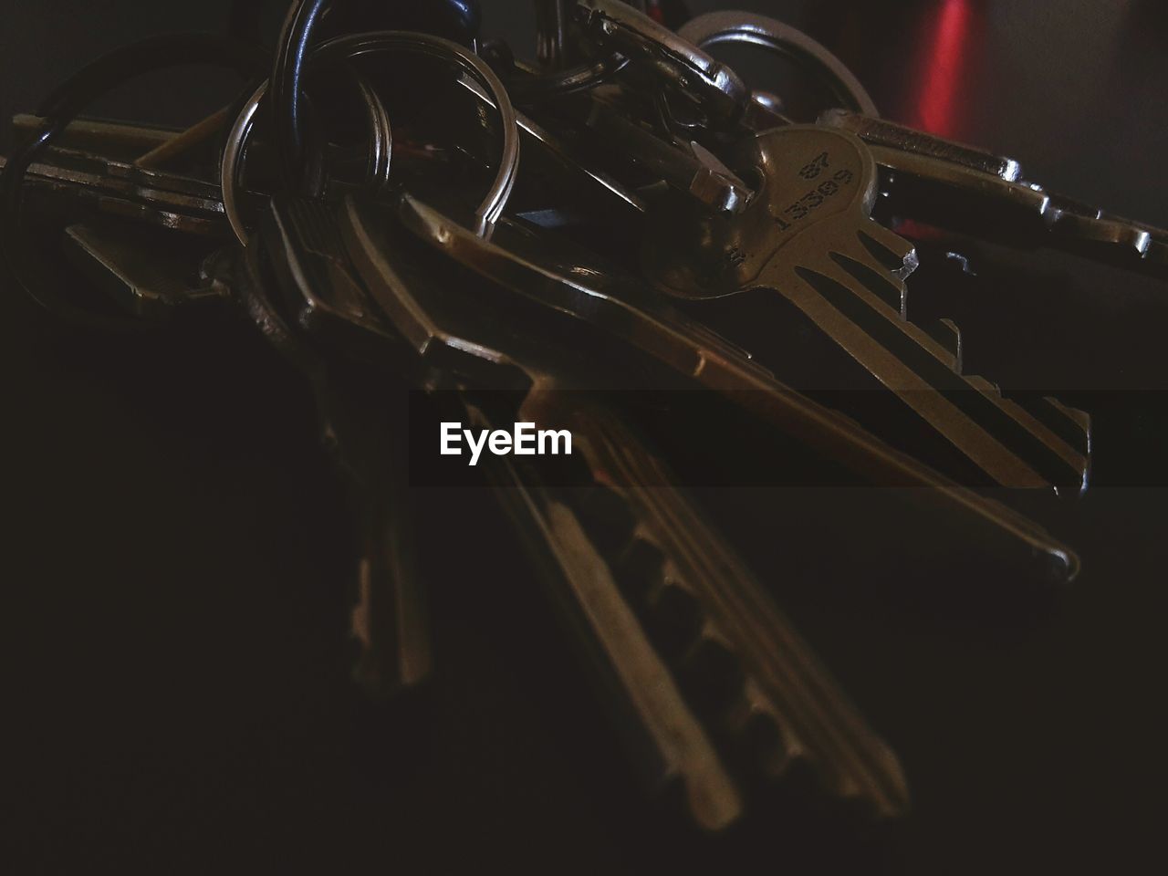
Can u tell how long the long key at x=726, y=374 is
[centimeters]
I'd guess 5.7 centimeters.
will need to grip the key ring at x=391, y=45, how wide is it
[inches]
Approximately 1.0 inches.
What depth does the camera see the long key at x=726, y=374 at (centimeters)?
11.8 centimeters from the camera.
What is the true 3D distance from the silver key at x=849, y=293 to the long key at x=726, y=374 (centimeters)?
Close to 2.2 centimeters.
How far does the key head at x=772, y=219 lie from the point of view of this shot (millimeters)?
Somewhere near 141 millimeters.
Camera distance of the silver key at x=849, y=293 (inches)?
Roughly 5.3 inches from the viewpoint.
